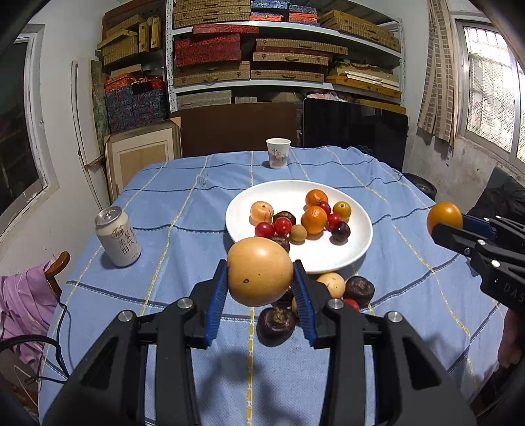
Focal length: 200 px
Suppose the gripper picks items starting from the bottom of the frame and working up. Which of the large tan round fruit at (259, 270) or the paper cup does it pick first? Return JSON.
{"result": "the large tan round fruit"}
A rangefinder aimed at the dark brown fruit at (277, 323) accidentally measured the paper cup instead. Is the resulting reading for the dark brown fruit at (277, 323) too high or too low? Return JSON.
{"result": "too high"}
